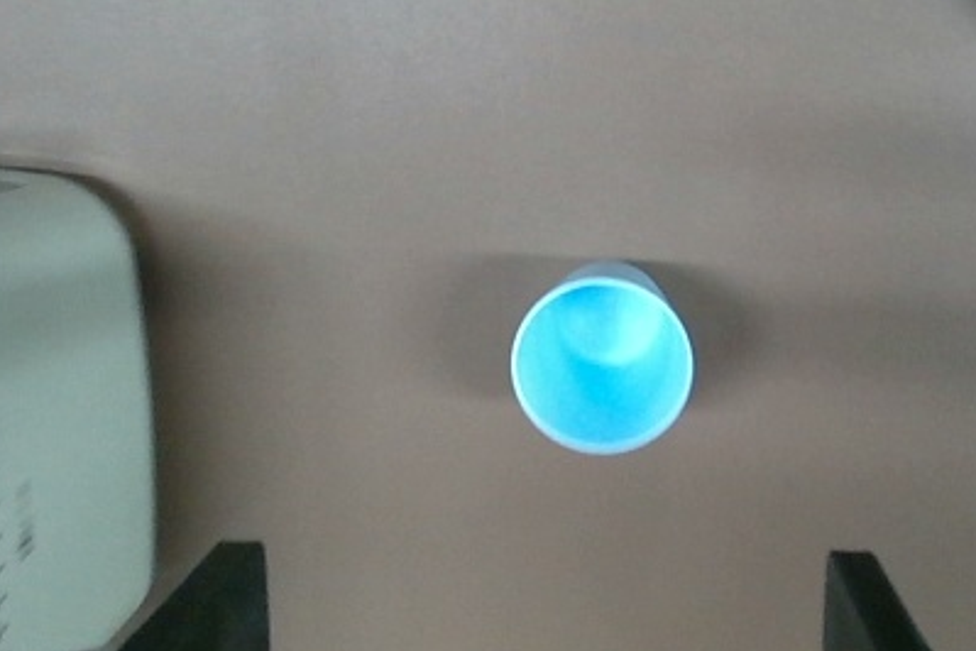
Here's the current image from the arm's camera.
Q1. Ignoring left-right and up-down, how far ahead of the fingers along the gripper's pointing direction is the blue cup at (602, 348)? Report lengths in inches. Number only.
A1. 12.5

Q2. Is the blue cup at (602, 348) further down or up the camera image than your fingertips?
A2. up

